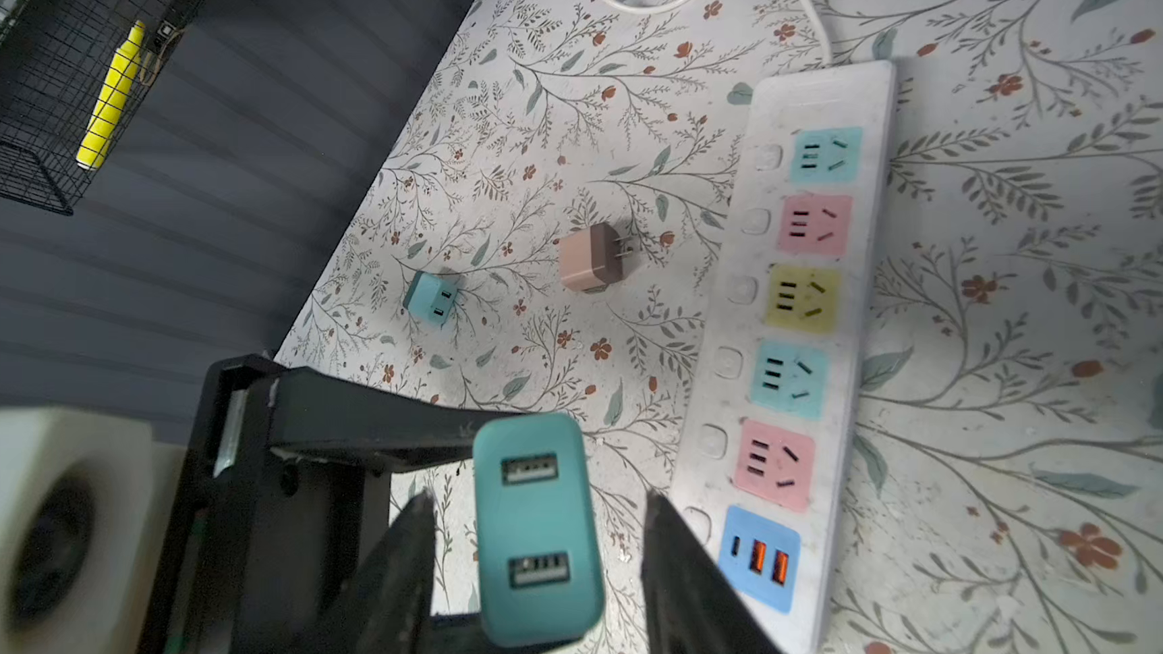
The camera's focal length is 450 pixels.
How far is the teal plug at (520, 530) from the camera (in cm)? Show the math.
Actual size ≈ 2.5 cm
Edges: (478, 535), (594, 523)
Apparent size = sqrt((594 - 478)^2 + (535 - 523)^2) = 117 px
Distance = focal length * actual size / apparent size = 450 * 2.5 / 117 = 9.6 cm
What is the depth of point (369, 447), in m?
0.12
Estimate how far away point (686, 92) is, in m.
0.39
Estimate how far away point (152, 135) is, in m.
0.52
